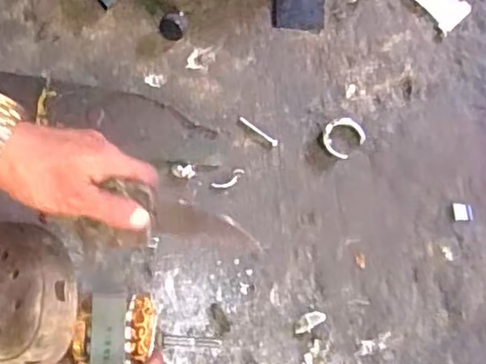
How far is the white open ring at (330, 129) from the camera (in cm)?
55.5
